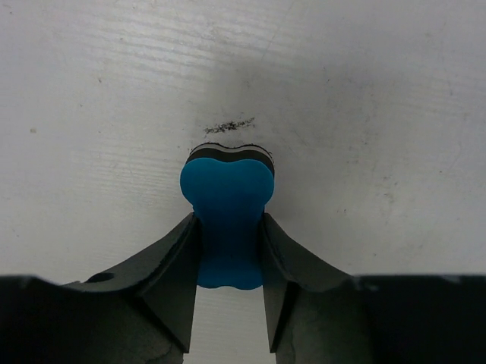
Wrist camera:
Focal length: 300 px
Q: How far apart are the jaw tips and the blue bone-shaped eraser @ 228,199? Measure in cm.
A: 2.2 centimeters
